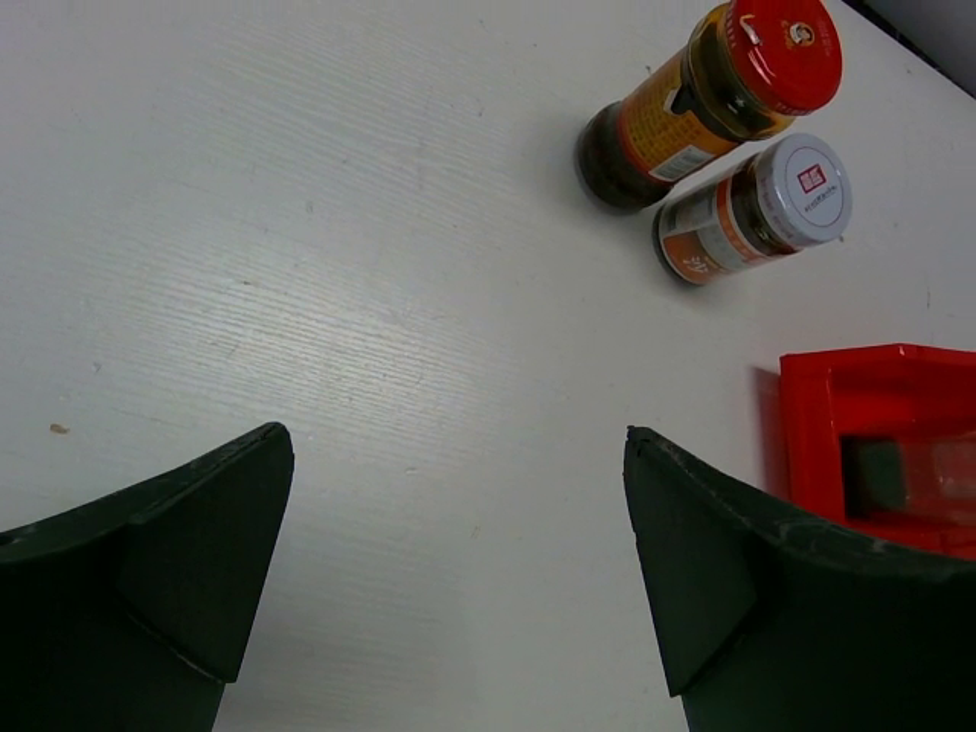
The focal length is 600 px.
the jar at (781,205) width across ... 57 millimeters
